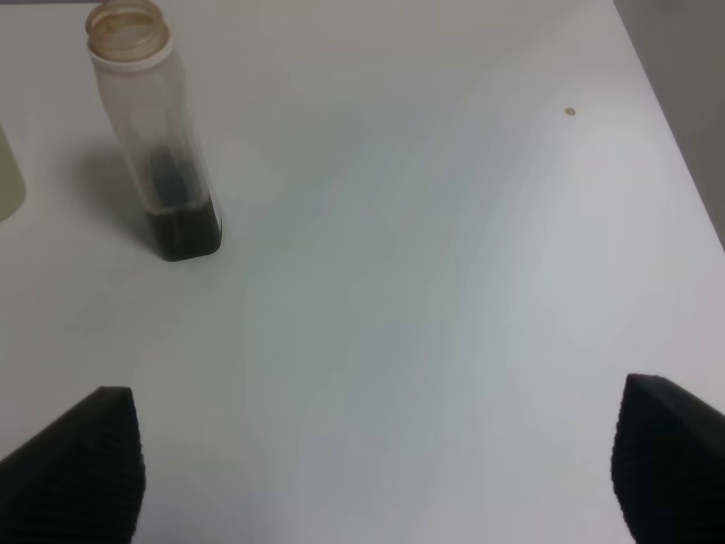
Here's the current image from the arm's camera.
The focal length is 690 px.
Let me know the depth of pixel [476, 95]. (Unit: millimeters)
I'd estimate 480 millimeters.
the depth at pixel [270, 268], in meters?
Approximately 0.376 meters.
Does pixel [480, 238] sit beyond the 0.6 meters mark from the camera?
nope
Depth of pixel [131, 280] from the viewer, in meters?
Maybe 0.365 meters.
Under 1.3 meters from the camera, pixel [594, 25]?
yep
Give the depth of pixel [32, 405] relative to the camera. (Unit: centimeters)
Roughly 32.0 centimeters.
